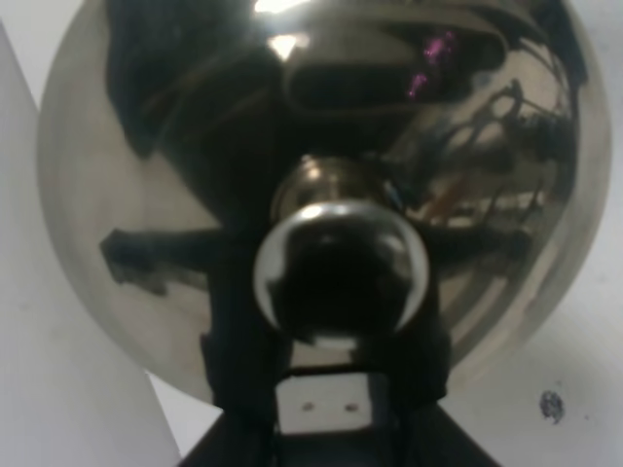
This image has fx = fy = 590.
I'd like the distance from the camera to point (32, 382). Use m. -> 0.32 m
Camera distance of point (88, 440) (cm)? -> 34 cm
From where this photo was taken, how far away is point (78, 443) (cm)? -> 33 cm
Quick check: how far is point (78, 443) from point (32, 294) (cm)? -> 9 cm
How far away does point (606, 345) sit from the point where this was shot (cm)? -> 17 cm
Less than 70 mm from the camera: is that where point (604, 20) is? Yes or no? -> no
